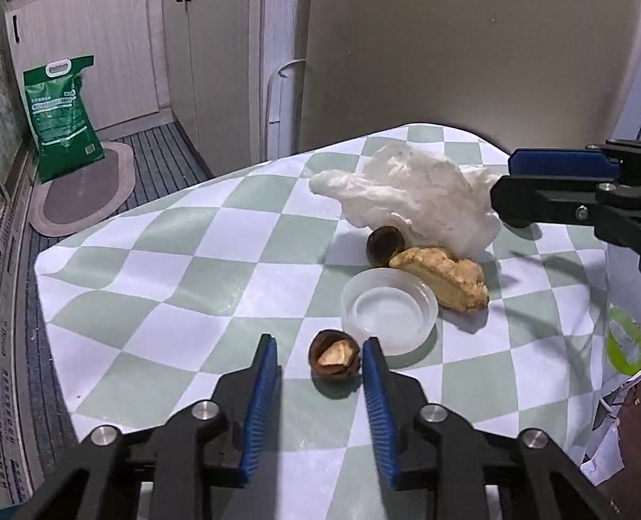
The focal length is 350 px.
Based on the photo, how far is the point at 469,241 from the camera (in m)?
0.152

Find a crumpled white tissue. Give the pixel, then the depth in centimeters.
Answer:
(412,195), 15.1 centimeters

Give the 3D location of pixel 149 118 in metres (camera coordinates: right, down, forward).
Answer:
(-0.683, -0.570, 1.185)

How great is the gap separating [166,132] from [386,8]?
115.5 centimetres

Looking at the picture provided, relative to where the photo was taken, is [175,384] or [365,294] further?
[365,294]

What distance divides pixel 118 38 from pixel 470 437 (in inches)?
54.47

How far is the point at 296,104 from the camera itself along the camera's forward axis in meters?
0.533

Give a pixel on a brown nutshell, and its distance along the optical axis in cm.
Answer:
[334, 357], 12.1 cm

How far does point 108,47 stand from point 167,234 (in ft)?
4.072

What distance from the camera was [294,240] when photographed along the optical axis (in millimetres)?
170

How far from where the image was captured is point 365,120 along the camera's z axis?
1.297 feet

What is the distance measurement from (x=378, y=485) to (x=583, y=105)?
0.257 meters

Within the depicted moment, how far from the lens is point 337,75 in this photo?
15.91 inches

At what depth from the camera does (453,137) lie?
250 mm

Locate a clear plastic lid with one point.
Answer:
[389,310]

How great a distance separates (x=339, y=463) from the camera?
94 millimetres

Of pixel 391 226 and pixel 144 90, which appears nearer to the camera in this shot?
pixel 391 226

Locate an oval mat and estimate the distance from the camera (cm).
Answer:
[84,191], 90.9 cm

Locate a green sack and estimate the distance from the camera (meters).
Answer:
(60,116), 0.863 meters

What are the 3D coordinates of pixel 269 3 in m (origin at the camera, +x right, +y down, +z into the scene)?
(-0.072, -0.369, 0.393)

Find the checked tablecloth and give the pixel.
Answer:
(185, 280)

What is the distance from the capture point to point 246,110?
1.755ft

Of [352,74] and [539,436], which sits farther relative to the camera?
[352,74]
